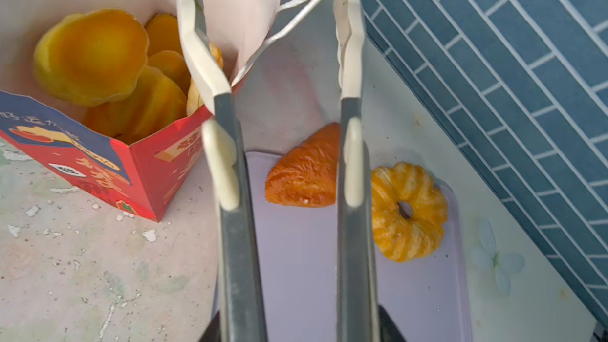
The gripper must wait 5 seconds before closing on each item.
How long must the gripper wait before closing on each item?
It must wait 5 seconds.

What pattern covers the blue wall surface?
It has a brick-like tile pattern with pale lines between the blue rectangles.

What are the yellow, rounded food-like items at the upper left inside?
They are inside a red and blue printed paper container.

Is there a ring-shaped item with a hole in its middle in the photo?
Yes, there is a ring-shaped item with a hole in its middle.

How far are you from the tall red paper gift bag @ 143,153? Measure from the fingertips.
16.8 centimeters

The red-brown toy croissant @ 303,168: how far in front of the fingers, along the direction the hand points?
31.4 centimeters

